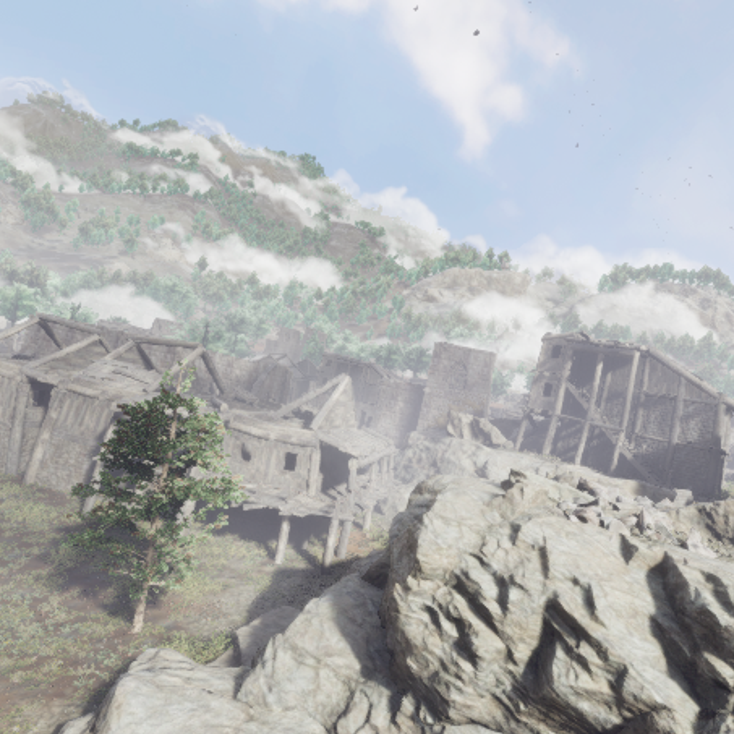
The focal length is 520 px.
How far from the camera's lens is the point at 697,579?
864cm

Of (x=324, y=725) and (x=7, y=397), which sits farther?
(x=7, y=397)

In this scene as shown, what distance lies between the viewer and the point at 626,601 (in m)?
8.88

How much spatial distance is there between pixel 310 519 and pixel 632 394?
2345 cm

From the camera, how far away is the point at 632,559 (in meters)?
9.74

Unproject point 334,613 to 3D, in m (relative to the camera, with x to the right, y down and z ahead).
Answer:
(-0.74, 6.13, 12.66)

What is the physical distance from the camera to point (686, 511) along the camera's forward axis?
42.4ft

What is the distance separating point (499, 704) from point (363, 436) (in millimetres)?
22668

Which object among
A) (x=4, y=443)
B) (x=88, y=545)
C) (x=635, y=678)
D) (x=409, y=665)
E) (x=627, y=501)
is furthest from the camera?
(x=4, y=443)

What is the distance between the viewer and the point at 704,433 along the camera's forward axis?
100ft

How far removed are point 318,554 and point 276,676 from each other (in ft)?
41.5

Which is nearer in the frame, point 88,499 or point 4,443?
point 88,499

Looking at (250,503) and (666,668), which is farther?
(250,503)

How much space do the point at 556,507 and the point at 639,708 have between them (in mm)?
4550

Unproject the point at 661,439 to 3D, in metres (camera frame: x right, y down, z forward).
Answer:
(19.39, 4.88, 32.00)

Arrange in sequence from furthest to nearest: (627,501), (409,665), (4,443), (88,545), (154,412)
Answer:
(4,443), (154,412), (88,545), (627,501), (409,665)

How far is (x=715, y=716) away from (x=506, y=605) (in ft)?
11.8

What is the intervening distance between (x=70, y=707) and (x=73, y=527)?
12608mm

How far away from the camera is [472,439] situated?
3486cm

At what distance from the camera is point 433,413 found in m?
50.2

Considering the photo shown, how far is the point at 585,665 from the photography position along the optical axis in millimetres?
8377

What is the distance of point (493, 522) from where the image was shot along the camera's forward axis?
444 inches

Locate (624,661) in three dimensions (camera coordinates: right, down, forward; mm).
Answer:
(4369, 5009, 8146)
